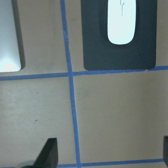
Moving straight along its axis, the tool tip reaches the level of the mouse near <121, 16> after nine inches.
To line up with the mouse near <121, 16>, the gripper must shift right.
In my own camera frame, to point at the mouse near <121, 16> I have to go up.
